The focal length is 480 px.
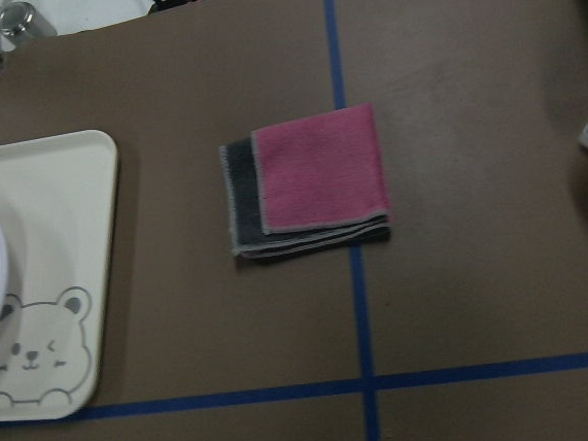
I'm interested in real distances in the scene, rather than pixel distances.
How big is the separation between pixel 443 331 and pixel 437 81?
0.213 m

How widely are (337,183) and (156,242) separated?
0.169 meters

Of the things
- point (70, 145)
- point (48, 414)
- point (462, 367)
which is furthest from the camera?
point (70, 145)

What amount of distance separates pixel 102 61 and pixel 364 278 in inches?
14.15

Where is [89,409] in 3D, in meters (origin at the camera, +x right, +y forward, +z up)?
(-0.169, 0.389, -0.156)

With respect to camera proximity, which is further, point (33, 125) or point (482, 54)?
point (33, 125)

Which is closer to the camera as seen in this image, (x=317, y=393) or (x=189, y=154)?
(x=317, y=393)

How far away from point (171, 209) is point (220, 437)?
0.198 metres

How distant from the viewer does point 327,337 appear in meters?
0.368

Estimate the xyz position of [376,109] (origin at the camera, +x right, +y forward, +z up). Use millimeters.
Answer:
(73, 421, 98)

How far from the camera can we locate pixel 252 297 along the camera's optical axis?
0.390 meters

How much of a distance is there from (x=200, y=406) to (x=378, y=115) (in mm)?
284

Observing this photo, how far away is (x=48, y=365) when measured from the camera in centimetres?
40.6

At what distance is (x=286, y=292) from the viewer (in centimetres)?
38.6

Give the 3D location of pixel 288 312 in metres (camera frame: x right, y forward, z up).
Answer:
(-0.004, 0.381, -0.074)

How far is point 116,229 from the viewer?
1.435 feet

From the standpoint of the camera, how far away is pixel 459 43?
0.423 meters

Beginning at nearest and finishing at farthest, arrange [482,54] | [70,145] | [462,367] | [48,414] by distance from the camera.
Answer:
[462,367]
[48,414]
[482,54]
[70,145]

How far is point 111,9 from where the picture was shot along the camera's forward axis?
63.8 centimetres

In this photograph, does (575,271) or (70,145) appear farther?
(70,145)

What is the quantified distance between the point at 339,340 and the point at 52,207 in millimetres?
303

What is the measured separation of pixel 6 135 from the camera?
0.500 meters

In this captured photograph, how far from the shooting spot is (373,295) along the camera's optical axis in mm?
371
